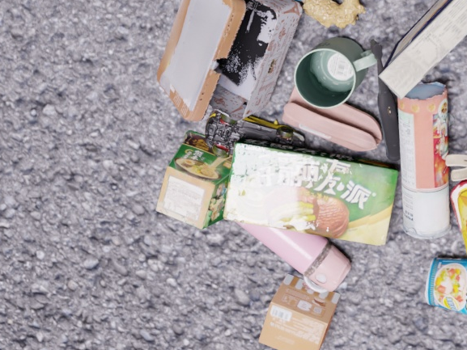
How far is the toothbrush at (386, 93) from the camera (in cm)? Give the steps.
Edges: (379, 43), (395, 162)
True size across the view: about 16.3 cm
Size in the image = sqrt((395 - 379)^2 + (162 - 43)^2) = 120 px
Focal length: about 740 px
Distance from the camera = focal length * true size / size in the image = 740 * 16.3 / 120 = 100.5 cm
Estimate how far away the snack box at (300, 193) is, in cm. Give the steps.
Edges: (230, 179), (393, 206)
True size across the view: about 24.0 cm
Size in the image = sqrt((393 - 230)^2 + (206 - 179)^2) = 165 px
Distance from the camera = focal length * true size / size in the image = 740 * 24.0 / 165 = 107.6 cm
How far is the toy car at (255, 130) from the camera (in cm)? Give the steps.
Edges: (205, 129), (304, 143)
True size across the view: about 15.1 cm
Size in the image = sqrt((304 - 205)^2 + (143 - 129)^2) = 100 px
Distance from the camera = focal length * true size / size in the image = 740 * 15.1 / 100 = 111.7 cm
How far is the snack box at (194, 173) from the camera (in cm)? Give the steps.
Edges: (202, 134), (180, 221)
True size across the view: about 13.5 cm
Size in the image = sqrt((202 - 180)^2 + (221 - 134)^2) = 90 px
Distance from the camera = focal length * true size / size in the image = 740 * 13.5 / 90 = 111.0 cm
